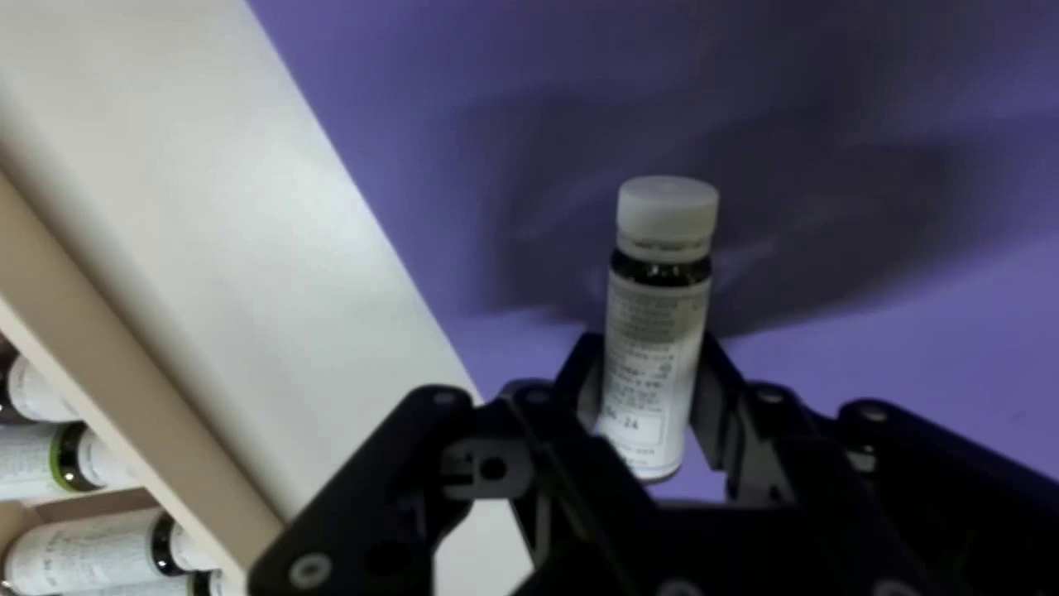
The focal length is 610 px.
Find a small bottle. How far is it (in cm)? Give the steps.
Location: (659, 324)
Edges: (604, 324), (703, 333)
Size in pixels = sqrt((703 - 604)^2 + (333 - 324)^2) = 99 px
Actual size: about 2.4 cm
Distance from the camera = focal length * actual size / size in pixels = 610 * 2.4 / 99 = 14.8 cm
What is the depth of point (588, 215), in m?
0.15
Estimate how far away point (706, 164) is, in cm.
14.3
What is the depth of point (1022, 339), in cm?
17.0
